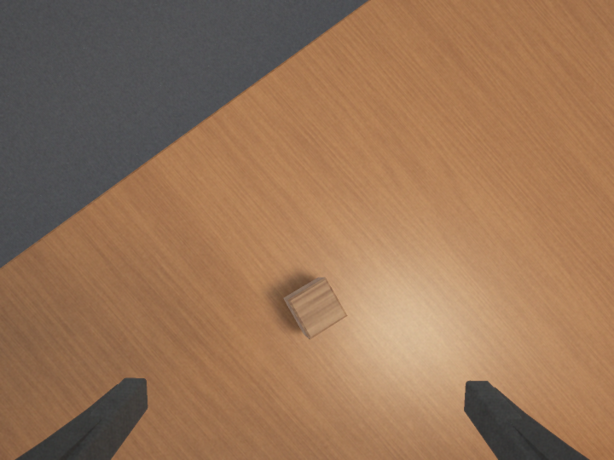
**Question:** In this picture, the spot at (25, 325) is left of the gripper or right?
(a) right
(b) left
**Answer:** b

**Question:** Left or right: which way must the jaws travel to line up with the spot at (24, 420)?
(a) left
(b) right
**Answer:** a

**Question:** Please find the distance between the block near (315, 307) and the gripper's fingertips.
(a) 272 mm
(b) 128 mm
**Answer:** b

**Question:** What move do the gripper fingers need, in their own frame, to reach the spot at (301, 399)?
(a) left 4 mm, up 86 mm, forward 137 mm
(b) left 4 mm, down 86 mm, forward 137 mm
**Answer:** b

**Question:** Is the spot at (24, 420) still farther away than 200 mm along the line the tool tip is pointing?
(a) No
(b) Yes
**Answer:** a

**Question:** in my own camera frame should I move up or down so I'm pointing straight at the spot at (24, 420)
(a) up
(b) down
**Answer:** b

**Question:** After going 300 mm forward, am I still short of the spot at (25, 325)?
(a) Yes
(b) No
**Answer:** b

